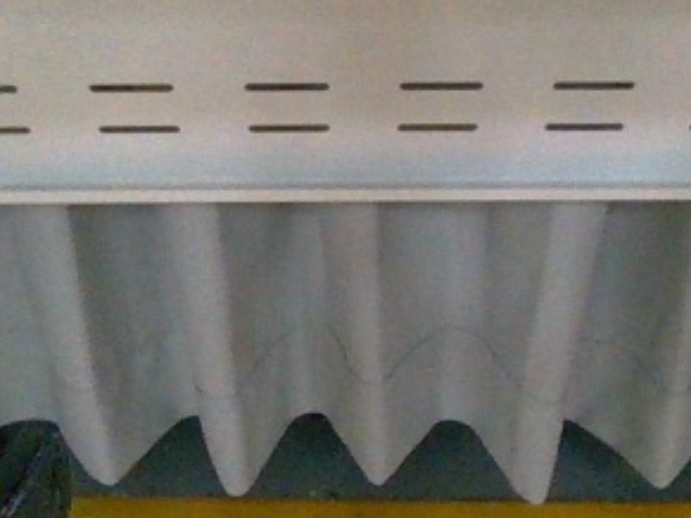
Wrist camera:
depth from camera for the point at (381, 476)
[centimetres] Roughly 78 cm.
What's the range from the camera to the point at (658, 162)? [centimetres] Roughly 60 cm.
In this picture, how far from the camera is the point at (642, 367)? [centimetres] Roughly 76 cm.
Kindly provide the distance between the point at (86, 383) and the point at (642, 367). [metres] Roughly 0.43 m.
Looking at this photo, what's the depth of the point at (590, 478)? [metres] Roughly 0.81 m.
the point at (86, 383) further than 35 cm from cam Yes.
